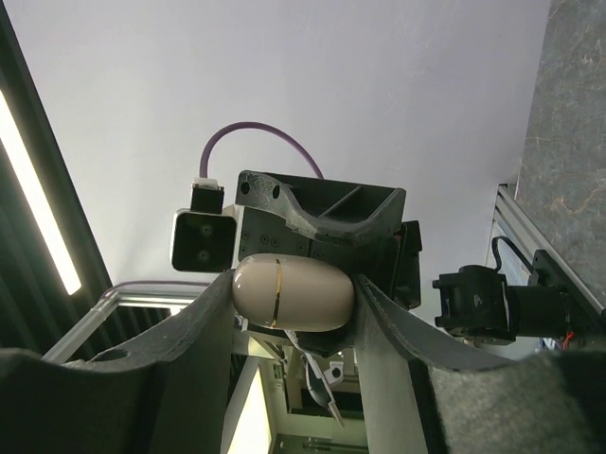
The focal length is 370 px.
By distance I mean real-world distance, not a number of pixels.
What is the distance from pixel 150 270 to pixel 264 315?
89.8 cm

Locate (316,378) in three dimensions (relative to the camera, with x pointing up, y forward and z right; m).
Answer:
(-0.323, 0.788, 0.033)

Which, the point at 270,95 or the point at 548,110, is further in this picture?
the point at 270,95

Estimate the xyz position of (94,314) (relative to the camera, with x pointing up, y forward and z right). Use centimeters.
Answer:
(-21.4, 90.6, -51.1)

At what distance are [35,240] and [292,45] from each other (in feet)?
6.341

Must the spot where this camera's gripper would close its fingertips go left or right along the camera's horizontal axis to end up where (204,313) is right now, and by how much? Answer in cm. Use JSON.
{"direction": "left", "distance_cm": 2.4}

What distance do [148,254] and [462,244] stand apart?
2.401 feet

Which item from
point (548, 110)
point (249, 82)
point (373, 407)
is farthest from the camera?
point (249, 82)

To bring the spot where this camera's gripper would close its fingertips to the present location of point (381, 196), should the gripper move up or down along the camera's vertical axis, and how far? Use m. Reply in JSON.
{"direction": "up", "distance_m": 0.037}

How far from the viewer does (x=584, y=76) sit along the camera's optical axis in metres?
0.419

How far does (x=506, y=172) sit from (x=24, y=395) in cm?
77.6

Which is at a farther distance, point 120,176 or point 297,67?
point 120,176

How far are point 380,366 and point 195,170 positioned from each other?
2.466ft

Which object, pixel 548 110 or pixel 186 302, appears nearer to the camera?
pixel 548 110

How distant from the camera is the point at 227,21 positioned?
0.641 meters

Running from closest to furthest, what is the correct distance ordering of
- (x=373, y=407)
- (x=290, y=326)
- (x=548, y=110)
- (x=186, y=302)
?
(x=373, y=407) < (x=290, y=326) < (x=548, y=110) < (x=186, y=302)

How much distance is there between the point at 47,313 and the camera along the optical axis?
6.728 feet

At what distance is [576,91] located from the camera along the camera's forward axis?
1.433 feet

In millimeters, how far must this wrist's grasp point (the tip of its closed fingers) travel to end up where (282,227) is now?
78

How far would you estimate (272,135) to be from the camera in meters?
0.723

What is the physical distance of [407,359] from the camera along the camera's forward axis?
0.070m

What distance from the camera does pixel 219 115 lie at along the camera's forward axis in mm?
721

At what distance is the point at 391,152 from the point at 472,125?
0.147 m

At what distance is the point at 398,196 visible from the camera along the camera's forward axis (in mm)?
180

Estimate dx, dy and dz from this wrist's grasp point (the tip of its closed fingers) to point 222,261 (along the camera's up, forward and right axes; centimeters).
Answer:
(-0.4, 11.9, -5.5)

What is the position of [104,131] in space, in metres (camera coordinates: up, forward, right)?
(0.203, 0.778, -0.417)

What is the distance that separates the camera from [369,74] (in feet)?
2.118
